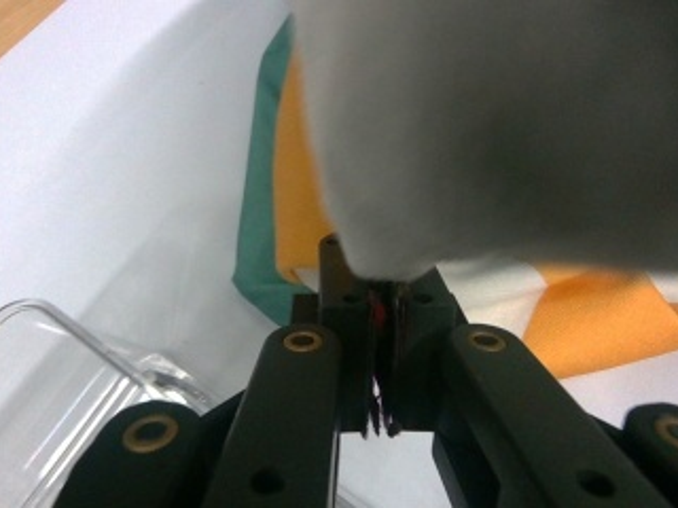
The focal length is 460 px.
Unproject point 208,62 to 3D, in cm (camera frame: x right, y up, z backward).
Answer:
(-6.7, 9.9, -23.3)

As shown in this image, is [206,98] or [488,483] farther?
[206,98]

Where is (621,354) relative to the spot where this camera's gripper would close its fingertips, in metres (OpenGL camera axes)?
(0.087, -0.027, -0.041)

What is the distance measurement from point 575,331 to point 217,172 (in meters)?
0.159

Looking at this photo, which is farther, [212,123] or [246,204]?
[212,123]

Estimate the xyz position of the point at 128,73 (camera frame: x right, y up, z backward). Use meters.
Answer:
(-0.110, 0.094, -0.234)

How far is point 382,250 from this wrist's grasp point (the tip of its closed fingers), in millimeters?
21

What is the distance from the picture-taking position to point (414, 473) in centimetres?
16.5

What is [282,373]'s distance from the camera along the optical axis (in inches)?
2.63

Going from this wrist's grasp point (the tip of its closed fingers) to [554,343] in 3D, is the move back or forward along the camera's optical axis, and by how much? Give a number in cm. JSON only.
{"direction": "forward", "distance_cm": 3.9}

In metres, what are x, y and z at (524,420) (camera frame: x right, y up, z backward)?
(0.023, -0.021, -0.058)

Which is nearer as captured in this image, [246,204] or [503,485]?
[503,485]

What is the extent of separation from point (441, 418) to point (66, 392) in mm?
165

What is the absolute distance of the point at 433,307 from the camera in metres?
0.083

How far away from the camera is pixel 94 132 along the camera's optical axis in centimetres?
22.3

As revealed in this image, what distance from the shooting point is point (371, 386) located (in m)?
0.086

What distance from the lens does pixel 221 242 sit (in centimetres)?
19.9

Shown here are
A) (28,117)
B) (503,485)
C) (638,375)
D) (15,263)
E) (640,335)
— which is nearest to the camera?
(503,485)

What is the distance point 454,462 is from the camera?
2.90 inches

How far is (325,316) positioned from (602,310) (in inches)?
4.55

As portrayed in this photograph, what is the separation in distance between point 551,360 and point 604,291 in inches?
1.26

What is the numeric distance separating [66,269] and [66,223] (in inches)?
0.91

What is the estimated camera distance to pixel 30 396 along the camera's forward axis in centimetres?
18.1

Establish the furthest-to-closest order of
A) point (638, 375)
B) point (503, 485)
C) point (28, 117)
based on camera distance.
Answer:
point (28, 117), point (638, 375), point (503, 485)

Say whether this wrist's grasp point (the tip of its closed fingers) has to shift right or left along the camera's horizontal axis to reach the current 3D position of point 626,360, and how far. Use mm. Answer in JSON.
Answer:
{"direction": "right", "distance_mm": 91}

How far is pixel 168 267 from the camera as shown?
0.646 feet

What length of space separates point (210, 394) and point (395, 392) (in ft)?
0.383
